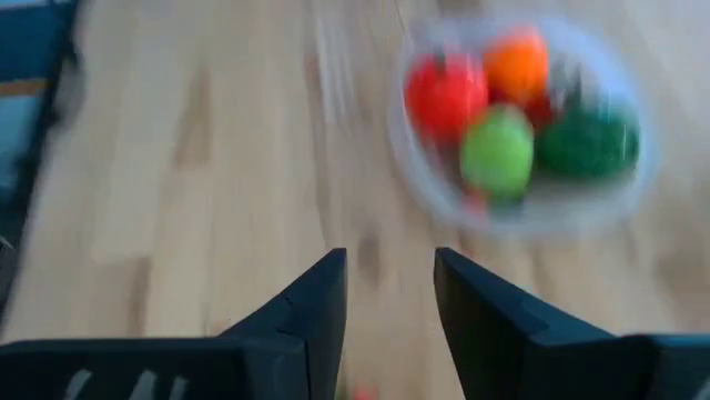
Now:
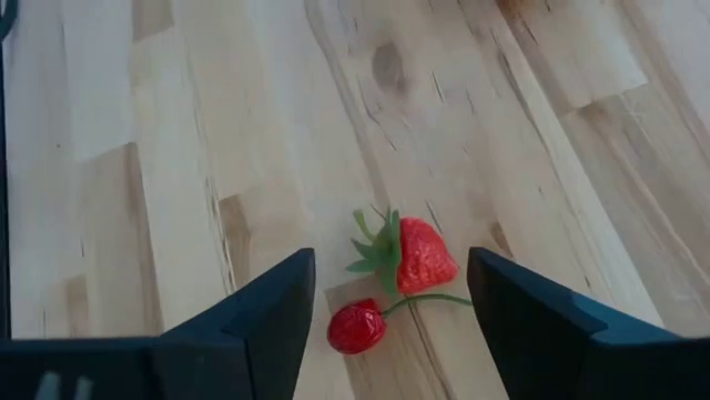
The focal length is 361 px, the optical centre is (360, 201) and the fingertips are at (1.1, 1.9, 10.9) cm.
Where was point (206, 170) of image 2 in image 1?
[206, 297]
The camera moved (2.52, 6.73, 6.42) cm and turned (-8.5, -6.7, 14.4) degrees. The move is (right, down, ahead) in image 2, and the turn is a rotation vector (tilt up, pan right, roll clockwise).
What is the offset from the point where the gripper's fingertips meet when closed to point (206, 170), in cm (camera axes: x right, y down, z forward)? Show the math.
In image 1: (206, 297)
Lens distortion: small
With the camera's turn undone = (206, 297) rotated by (8.5, 6.7, -14.4) degrees = (277, 267)
Parallax in y = 267 - 170 = 97 px
Pixels from centre = 267 - 201 = 66 px
Depth = (focal length * move down - pixels from centre * move ahead) / parallax = (361 * 6.73 - 66 * 6.42) / 97 = (2429.53 - 423.72) / 97 = 2005.81 / 97 = 20.7 cm
Right of the camera = (x - centre x) * depth / focal length = (206 - 360) * 20.7 / 361 = -8.8 cm
Down from the camera = (y - centre y) * depth / focal length = (170 - 201) * 20.7 / 361 = -1.8 cm
From the fingertips = (right, down, depth) - fingertips = (-8.8, -1.8, 20.7) - (1.1, 1.9, 10.9) = (-9.9, -3.7, 9.8) cm
Is that point where the fingertips would close? no
